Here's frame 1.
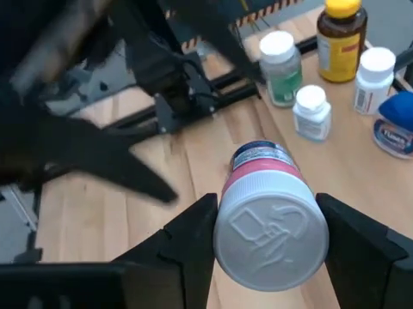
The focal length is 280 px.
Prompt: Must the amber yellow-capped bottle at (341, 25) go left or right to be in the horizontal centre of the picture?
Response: Left

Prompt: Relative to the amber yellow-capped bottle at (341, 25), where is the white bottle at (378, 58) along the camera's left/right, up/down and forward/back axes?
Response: 38 mm to the right, 58 mm down, 29 mm back

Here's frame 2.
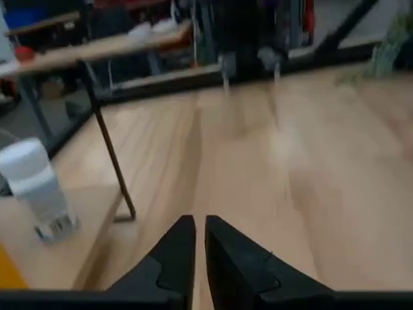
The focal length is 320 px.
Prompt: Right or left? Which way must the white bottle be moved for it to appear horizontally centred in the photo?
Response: Right

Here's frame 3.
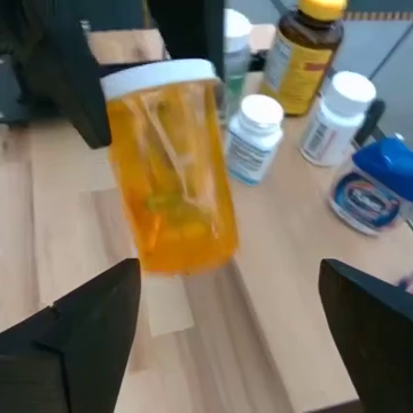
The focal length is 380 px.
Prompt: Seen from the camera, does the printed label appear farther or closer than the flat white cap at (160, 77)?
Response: Farther

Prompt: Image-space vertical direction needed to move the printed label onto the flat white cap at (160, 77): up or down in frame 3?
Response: Up

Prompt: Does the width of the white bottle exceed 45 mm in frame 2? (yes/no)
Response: No

